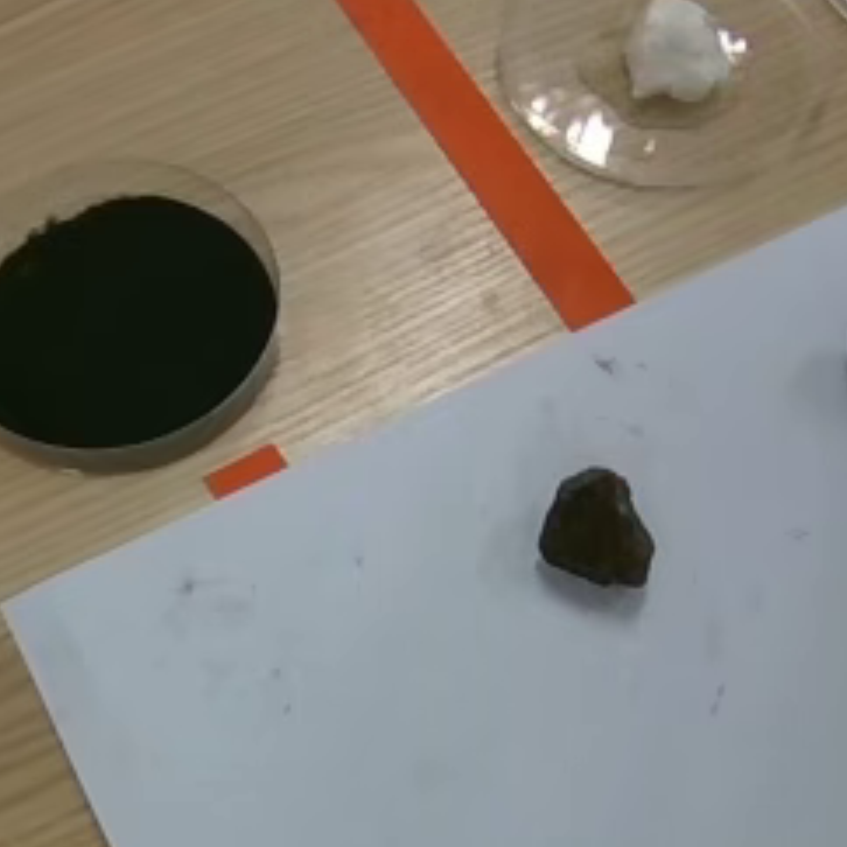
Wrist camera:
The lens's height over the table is 301 millimetres.
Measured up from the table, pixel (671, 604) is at 0 millimetres.
